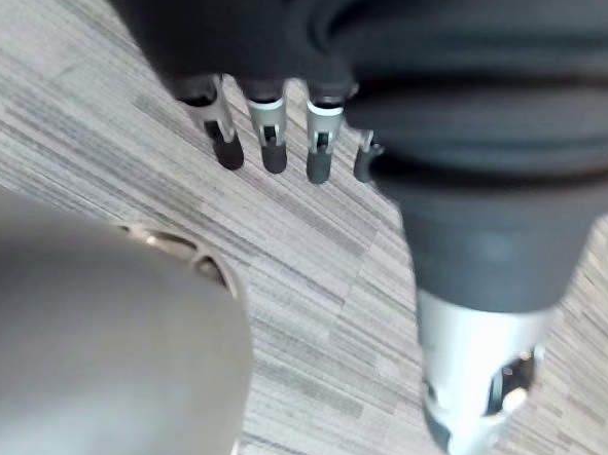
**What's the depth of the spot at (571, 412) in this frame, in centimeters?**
86.5cm

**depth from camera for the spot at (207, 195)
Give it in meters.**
0.549m

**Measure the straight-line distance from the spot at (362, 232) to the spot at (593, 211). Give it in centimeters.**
54.6cm

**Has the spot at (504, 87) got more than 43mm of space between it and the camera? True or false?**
True

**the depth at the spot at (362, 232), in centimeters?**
65.2cm

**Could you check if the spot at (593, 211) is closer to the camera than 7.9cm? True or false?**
False

